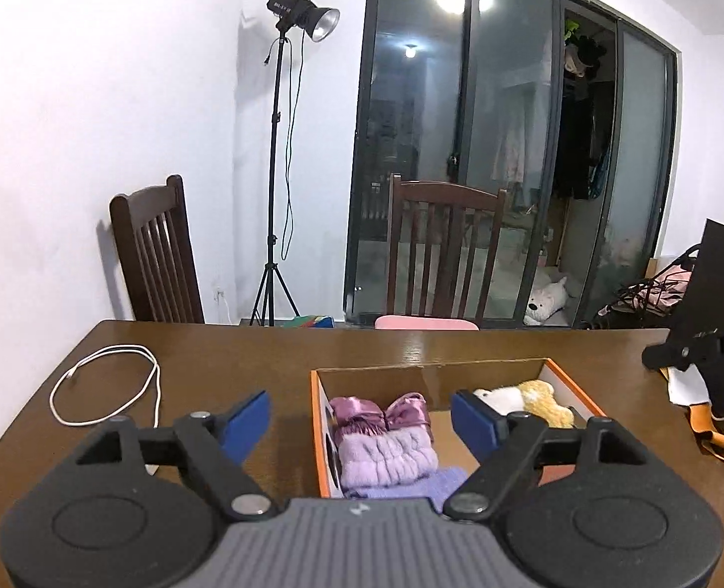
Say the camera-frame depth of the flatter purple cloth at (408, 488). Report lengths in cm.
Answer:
32.3 centimeters
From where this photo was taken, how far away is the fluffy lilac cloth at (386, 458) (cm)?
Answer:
34.3 centimeters
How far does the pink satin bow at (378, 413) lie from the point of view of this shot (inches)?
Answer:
15.2 inches
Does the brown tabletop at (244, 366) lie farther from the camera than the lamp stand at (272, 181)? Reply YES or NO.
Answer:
NO
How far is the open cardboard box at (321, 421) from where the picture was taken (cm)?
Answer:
34.6 centimeters
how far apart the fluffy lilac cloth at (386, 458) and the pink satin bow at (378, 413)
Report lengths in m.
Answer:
0.055 meters
